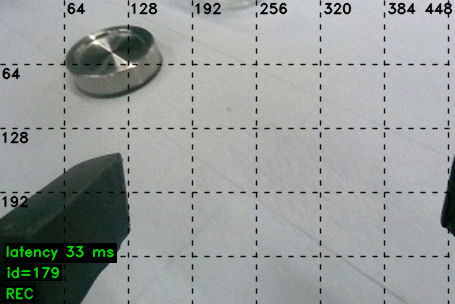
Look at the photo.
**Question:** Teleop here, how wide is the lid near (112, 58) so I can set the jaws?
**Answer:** 67 mm

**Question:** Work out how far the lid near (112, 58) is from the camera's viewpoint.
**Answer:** 252 mm

